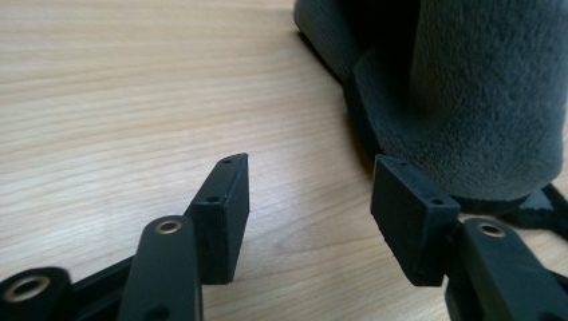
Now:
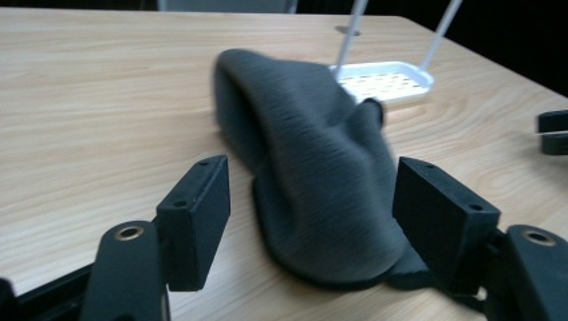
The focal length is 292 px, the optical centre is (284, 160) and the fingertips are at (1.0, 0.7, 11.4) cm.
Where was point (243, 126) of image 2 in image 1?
[335, 18]
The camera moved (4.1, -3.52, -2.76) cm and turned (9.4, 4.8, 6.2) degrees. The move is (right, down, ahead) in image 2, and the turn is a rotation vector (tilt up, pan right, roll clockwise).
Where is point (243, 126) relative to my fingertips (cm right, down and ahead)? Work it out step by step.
Same point in image 1: (335, 18)
Lens distortion: small
Corrected for the turn = (335, 18) rotated by (-9.4, -4.8, -6.2) degrees = (296, 71)
Disparity in y = 71 - 126 = -55 px
Pixels from centre = 71 - 160 = -89 px
Depth = (focal length * move down - pixels from centre * move ahead) / disparity = (292 * (-3.52) - (-89) * (-2.76)) / (-55) = (-1027.84 - 245.64) / (-55) = -1273.48 / (-55) = 23.2 cm
Right of the camera = (x - centre x) * depth / focal length = (243 - 284) * 23.2 / 292 = -3.3 cm
Down from the camera = (y - centre y) * depth / focal length = (126 - 160) * 23.2 / 292 = -2.7 cm
Offset = (right, down, depth) - fingertips = (-3.3, -2.7, 23.2) - (1.0, 0.7, 11.4) = (-4.3, -3.4, 11.8) cm
Is that point where the fingertips would close? no
